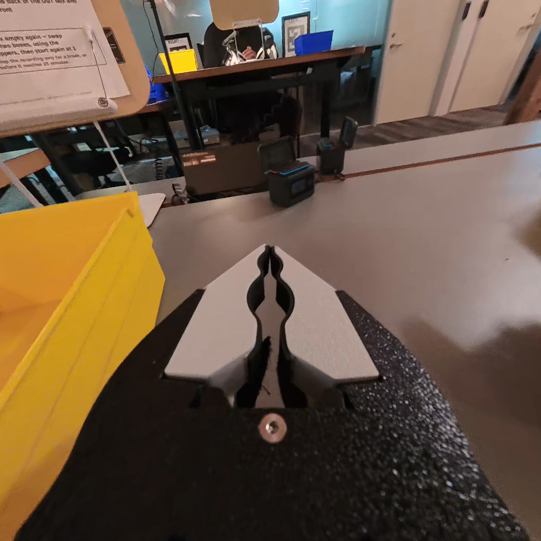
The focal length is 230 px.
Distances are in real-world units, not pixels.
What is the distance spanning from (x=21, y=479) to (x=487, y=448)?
218 millimetres

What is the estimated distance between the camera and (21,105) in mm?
299

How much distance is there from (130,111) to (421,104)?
4680mm

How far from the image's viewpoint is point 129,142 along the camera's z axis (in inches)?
78.78

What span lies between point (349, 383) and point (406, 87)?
4.686m

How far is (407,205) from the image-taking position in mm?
346

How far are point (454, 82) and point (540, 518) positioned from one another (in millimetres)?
5018

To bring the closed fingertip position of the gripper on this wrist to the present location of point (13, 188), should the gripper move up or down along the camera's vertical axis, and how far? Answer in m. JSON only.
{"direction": "up", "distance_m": 0.725}

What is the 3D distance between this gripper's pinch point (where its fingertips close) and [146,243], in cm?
14.0

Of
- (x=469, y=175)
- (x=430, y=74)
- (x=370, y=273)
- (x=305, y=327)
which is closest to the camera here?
(x=305, y=327)

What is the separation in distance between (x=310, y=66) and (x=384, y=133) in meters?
2.354

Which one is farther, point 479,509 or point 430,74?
point 430,74

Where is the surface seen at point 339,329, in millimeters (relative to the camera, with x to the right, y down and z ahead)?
(24, 20, 79)

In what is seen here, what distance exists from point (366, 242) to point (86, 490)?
0.300 meters

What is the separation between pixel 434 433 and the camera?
0.053 meters

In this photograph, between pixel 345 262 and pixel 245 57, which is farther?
pixel 245 57

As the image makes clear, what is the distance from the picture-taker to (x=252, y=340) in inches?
2.91

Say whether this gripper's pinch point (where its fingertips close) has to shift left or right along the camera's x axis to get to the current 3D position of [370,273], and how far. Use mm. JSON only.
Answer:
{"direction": "right", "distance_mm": 107}

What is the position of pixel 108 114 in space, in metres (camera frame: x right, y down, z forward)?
(-0.243, -0.234, 0.341)

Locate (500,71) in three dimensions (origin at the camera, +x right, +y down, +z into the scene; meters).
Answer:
(3.395, -2.937, 3.349)

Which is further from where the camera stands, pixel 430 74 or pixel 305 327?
pixel 430 74

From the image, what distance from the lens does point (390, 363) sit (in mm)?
67

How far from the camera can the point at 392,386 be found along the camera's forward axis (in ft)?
0.202

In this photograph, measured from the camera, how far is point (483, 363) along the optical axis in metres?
0.164

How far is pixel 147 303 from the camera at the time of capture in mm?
206

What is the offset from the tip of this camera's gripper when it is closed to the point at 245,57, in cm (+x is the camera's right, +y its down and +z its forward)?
(-16.9, -144.5, 140.1)

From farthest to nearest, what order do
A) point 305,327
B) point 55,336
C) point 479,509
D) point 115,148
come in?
point 115,148
point 55,336
point 305,327
point 479,509
